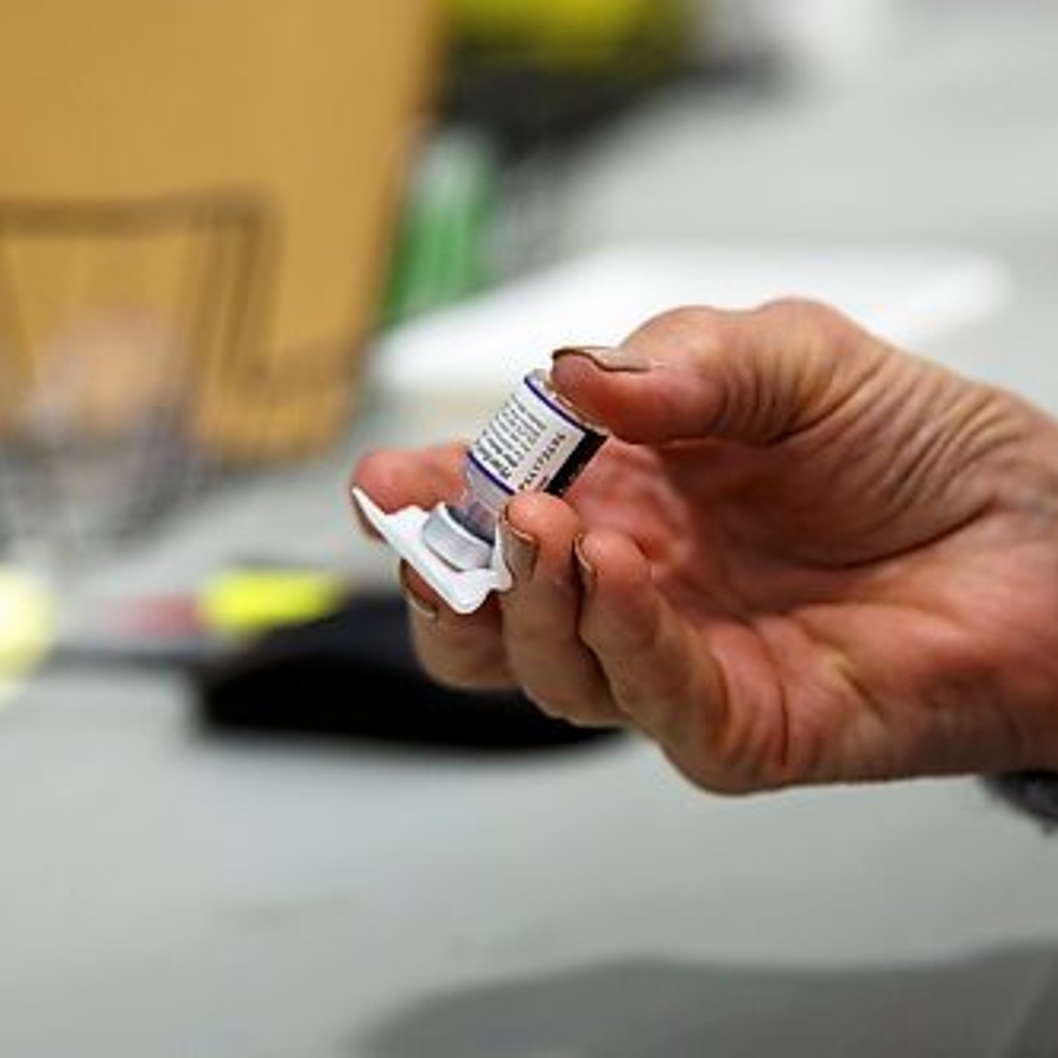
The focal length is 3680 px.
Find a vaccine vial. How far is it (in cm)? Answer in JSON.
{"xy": [513, 468], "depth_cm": 62.9}
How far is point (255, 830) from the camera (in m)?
0.777
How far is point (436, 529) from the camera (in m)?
0.645
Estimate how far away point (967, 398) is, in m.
0.708
